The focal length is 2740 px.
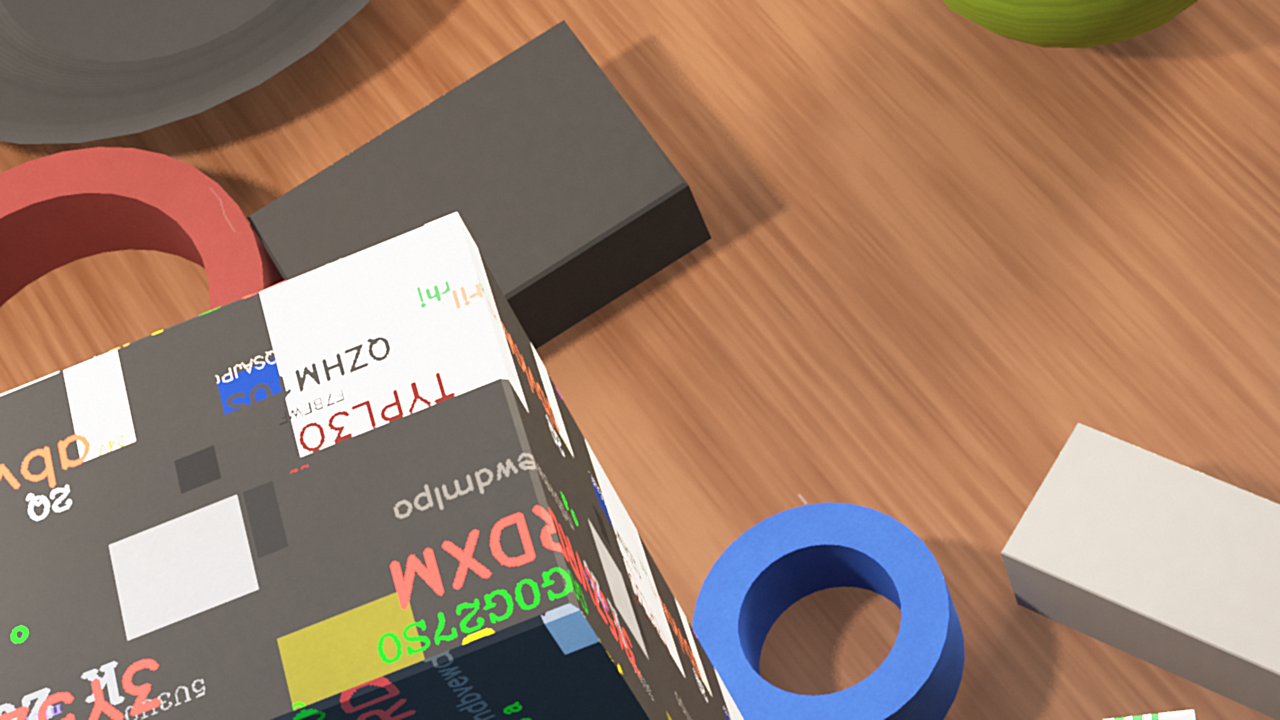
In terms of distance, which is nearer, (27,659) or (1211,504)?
(27,659)

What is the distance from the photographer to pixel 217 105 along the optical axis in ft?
2.16

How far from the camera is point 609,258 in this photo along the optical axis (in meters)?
0.59

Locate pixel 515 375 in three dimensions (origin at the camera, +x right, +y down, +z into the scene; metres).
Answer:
(-0.015, 0.002, 0.325)

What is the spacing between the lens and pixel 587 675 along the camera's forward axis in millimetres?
311

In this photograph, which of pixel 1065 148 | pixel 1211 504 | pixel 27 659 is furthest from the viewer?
pixel 1065 148

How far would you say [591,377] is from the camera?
23.27 inches

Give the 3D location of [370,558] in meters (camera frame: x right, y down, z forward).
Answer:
(-0.030, 0.022, 0.308)

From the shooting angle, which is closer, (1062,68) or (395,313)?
(395,313)

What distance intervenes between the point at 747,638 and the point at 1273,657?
0.10 meters

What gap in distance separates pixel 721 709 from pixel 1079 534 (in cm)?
11.8

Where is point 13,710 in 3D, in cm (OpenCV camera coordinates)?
(-7.1, 4.0, 31.0)

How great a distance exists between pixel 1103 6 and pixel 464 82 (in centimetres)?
14.4

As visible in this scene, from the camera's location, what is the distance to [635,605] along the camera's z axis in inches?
14.09

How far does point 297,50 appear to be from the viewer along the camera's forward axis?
24.82 inches

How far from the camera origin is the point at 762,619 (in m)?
0.54

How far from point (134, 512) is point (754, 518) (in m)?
0.26

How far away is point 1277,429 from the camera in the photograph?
1.781ft

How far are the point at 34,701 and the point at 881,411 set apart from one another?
0.29 metres

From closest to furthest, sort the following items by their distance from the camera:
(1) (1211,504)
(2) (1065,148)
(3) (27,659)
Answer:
(3) (27,659)
(1) (1211,504)
(2) (1065,148)

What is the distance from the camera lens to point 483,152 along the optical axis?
0.60 metres

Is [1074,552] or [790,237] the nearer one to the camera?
[1074,552]

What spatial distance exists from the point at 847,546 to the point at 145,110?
21.0 centimetres
